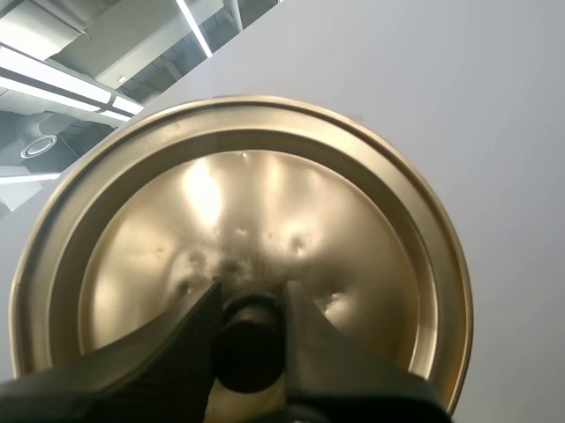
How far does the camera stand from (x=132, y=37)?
184.1cm

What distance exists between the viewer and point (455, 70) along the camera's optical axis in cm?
34.5

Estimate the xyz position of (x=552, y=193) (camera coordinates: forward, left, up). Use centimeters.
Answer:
(35.5, -27.6, 1.4)

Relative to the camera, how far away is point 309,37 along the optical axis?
33.7cm

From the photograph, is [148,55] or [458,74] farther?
[148,55]

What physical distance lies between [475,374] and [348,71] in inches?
14.24

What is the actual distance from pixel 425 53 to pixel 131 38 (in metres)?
1.938

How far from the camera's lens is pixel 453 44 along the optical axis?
34.4 cm

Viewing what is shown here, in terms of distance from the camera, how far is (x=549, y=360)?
1.276 ft

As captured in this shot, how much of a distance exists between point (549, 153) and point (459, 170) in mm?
98

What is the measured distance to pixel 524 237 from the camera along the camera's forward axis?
362mm

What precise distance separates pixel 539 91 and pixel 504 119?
0.046m

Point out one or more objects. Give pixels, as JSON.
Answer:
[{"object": "gold lid", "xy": [239, 229]}]

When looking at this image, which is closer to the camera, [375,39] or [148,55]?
[375,39]

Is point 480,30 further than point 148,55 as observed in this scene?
No

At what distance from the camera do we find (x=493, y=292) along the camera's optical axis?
37.1cm

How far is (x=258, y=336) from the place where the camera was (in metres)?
0.112

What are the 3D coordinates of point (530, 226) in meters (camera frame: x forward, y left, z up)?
(0.360, -0.257, -0.021)
